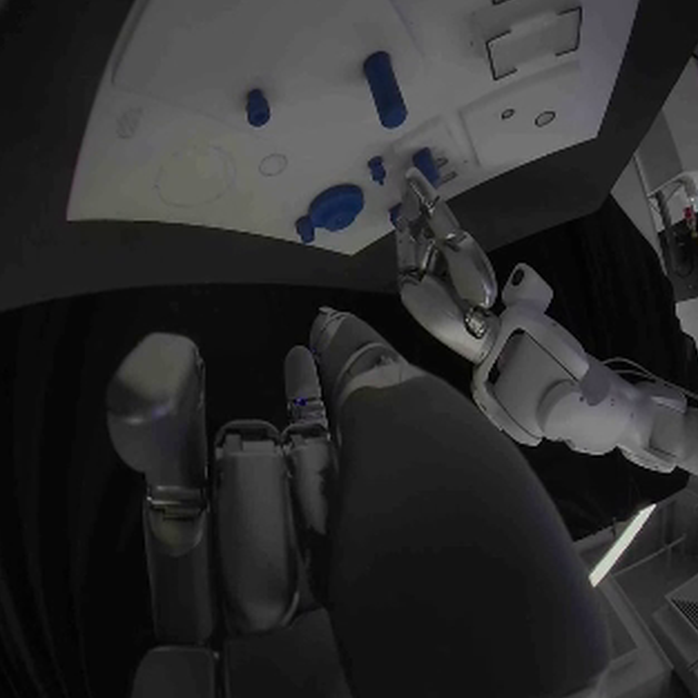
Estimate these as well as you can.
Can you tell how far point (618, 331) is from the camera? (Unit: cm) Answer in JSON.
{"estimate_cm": 98.5}
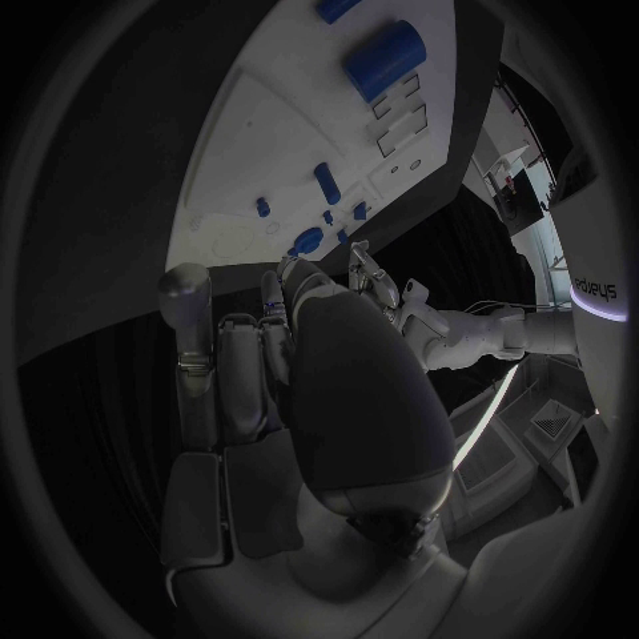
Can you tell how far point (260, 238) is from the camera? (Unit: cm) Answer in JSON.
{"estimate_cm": 26.3}
